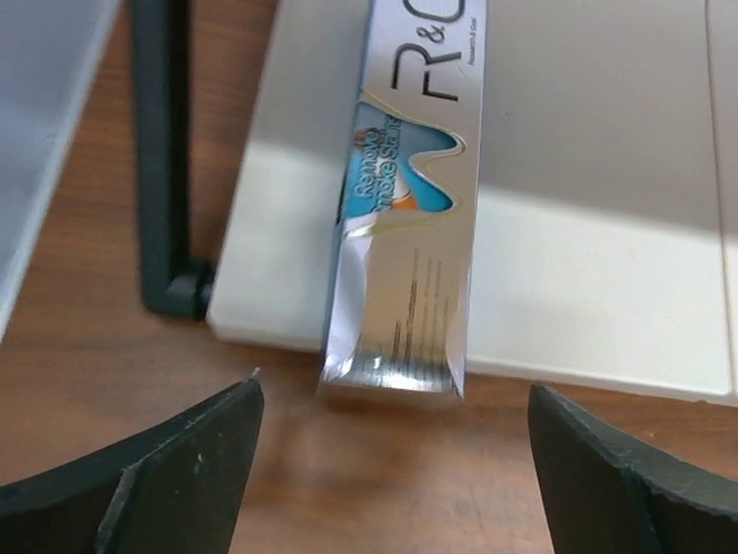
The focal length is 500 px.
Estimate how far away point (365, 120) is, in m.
0.181
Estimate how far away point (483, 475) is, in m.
0.223
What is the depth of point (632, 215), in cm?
24.1
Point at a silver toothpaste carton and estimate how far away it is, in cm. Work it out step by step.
Position in the image: (396, 323)
Edges: (344, 189), (475, 199)
Apparent span = sqrt((475 - 344)**2 + (199 - 189)**2) = 131 px
Real span ~ 4.6 cm
Distance = focal length * real span / apparent span = 500 * 4.6 / 131 = 17.6 cm
